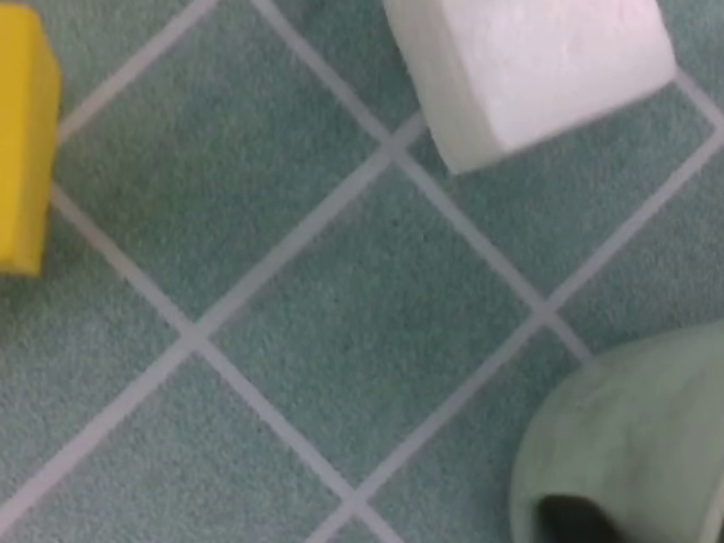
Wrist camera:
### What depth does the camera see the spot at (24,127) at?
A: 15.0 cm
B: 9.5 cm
A: 15.0 cm

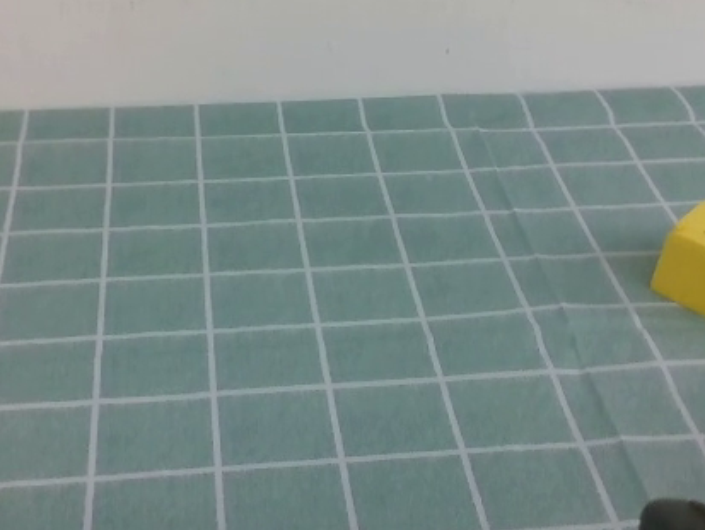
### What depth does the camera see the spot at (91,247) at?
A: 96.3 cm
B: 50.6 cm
B: 50.6 cm

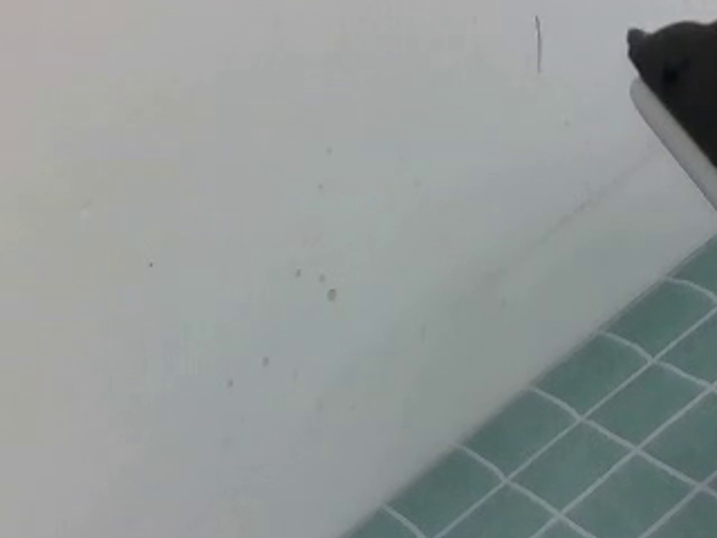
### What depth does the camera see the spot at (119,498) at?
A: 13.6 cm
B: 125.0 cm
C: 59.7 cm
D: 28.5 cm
C: 59.7 cm

